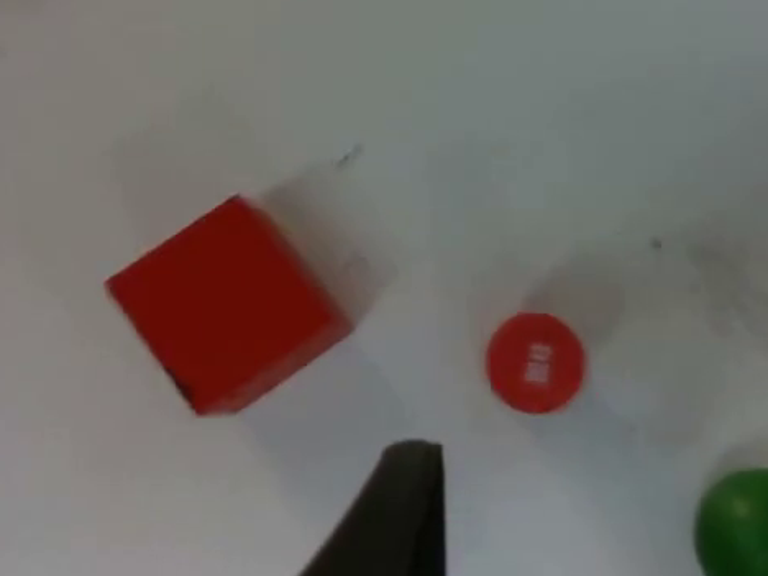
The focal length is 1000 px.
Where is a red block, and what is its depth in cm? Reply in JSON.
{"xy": [230, 310], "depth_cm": 29.9}
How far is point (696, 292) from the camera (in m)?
0.353
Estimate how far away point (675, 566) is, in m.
0.337
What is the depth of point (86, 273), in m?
0.350
